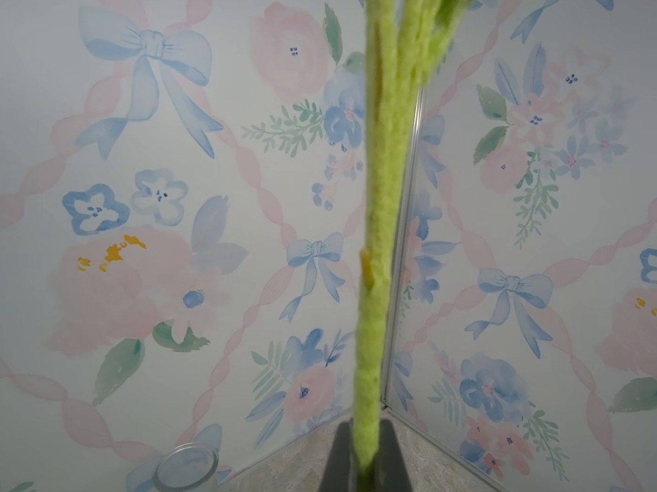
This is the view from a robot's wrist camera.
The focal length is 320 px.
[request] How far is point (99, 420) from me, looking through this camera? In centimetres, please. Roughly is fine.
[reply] Point (99, 420) sits about 47 centimetres away.
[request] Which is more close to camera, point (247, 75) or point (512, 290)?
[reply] The closer one is point (247, 75).
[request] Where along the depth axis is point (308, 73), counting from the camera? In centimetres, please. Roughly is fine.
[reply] 58 centimetres or so.
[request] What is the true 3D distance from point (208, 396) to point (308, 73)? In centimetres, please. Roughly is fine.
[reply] Close to 56 centimetres.
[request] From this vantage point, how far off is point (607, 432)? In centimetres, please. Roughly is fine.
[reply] The camera is 49 centimetres from point (607, 432).
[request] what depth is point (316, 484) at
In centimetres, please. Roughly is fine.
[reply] About 59 centimetres.
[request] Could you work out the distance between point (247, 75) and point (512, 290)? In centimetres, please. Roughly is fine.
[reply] The distance is about 60 centimetres.
